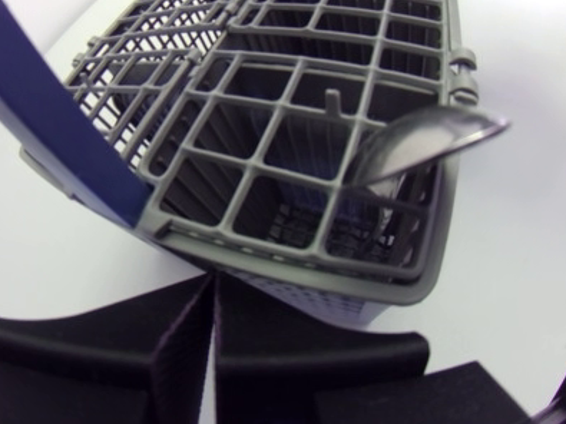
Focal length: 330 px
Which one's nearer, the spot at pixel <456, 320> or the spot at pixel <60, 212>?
spot at pixel <456, 320>
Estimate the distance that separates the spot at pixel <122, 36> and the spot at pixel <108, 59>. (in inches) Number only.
0.6
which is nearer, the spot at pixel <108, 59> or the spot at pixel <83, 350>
spot at pixel <83, 350>
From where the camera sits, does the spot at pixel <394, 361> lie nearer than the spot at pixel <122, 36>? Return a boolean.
True
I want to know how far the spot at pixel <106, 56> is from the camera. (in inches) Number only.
4.3
